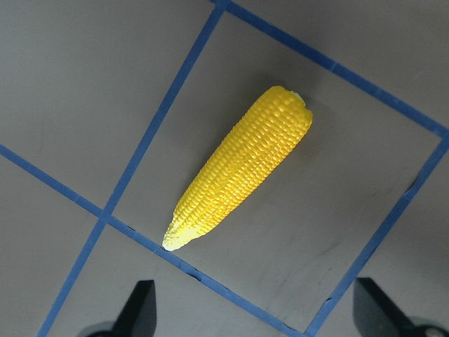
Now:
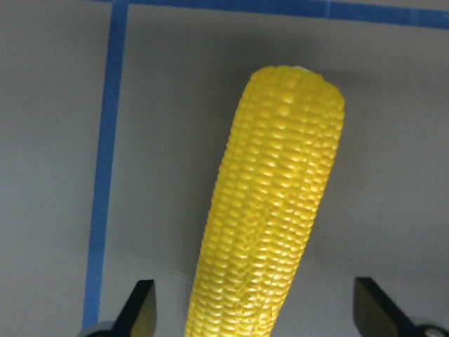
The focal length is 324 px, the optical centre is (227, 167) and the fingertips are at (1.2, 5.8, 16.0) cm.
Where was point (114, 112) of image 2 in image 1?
[189, 69]
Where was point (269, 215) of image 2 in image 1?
[246, 160]
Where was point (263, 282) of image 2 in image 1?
[229, 191]
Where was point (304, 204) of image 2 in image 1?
[266, 163]
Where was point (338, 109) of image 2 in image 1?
[305, 124]
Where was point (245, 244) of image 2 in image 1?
[229, 169]
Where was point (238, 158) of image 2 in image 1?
[244, 126]
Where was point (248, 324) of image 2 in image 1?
[213, 207]
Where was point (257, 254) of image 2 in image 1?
[233, 176]
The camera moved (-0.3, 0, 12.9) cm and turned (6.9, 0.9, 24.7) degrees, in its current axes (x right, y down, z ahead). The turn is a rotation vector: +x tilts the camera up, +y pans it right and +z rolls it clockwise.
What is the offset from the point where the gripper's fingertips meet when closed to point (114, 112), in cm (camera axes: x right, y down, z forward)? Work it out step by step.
Match in image 1: (189, 69)
Lens distortion: small
With the camera's turn undone = (189, 69) rotated by (-6.9, -0.9, -24.7) degrees = (156, 134)
Shift in x = 156 - 114 = 42 px
Pixels from centre = 156 - 227 = -71 px
Depth = (focal length · move right - pixels from centre · move ahead) / shift = (324 · (-0.3) - (-71) · 12.9) / 42 = (-97.2 - (-915.9)) / 42 = 818.7 / 42 = 19.5 cm
Right of the camera = (x - centre x) · depth / focal length = (114 - 227) · 19.5 / 324 = -6.8 cm
Down from the camera = (y - centre y) · depth / focal length = (112 - 167) · 19.5 / 324 = -3.3 cm
Offset = (right, down, depth) - fingertips = (-6.8, -3.3, 19.5) - (1.2, 5.8, 16.0) = (-8.0, -9.1, 3.5) cm
Would the fingertips close on that exact spot? no
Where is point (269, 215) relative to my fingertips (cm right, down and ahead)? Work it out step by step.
Match in image 1: (246, 160)
Lens distortion: small
With the camera's turn undone = (246, 160) rotated by (-6.9, -0.9, -24.7) degrees = (245, 192)
Shift in x = 245 - 269 = -24 px
Pixels from centre = 245 - 227 = 18 px
Depth = (focal length · move right - pixels from centre · move ahead) / shift = (324 · (-0.3) - 18 · 12.9) / (-24) = (-97.2 - 232.2) / (-24) = -329.4 / (-24) = 13.7 cm
Right of the camera = (x - centre x) · depth / focal length = (269 - 227) · 13.7 / 324 = 1.8 cm
Down from the camera = (y - centre y) · depth / focal length = (215 - 167) · 13.7 / 324 = 2.0 cm
Offset = (right, down, depth) - fingertips = (1.8, 2.0, 13.7) - (1.2, 5.8, 16.0) = (0.6, -3.8, -2.3) cm
Would the fingertips close on that exact spot? no
